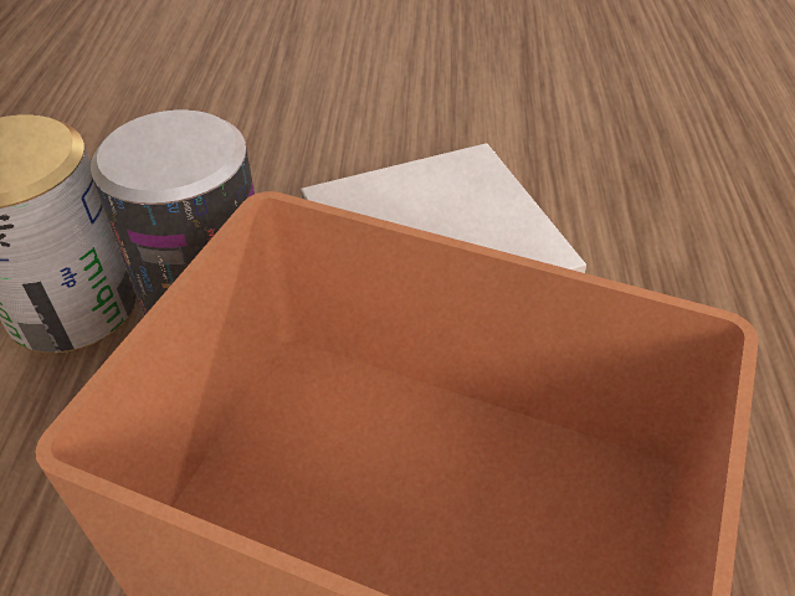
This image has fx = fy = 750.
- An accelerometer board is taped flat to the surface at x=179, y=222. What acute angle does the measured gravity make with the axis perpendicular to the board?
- ~90 deg.
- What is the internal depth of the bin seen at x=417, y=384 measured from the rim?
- ~101 mm.
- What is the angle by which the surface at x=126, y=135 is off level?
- ~0 deg.
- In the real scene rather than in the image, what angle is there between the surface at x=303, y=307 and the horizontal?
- ~90 deg.
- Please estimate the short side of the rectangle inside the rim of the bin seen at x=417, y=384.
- ~147 mm.
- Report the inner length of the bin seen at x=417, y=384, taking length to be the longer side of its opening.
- ~212 mm.
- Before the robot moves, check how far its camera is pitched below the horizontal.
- ~46 deg.
